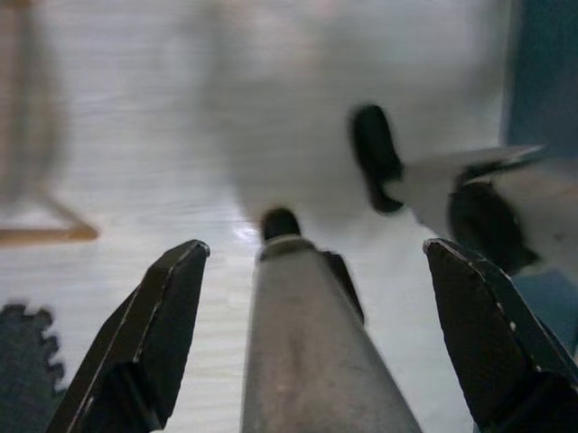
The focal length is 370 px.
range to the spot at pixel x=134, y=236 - 59.6 centimetres
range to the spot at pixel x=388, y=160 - 60.5 centimetres
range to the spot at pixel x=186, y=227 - 60.5 centimetres
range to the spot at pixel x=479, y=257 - 9.0 centimetres
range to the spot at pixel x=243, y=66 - 56.8 centimetres
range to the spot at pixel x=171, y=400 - 8.1 centimetres
